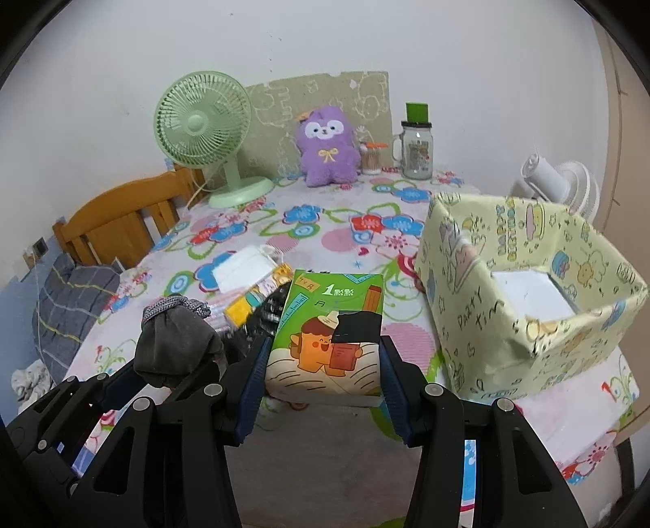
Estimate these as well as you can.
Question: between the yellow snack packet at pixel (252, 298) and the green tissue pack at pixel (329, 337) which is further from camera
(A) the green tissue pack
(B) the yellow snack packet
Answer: B

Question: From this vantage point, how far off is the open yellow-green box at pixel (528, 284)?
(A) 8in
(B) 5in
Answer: A

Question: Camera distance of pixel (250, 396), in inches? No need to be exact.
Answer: 3in

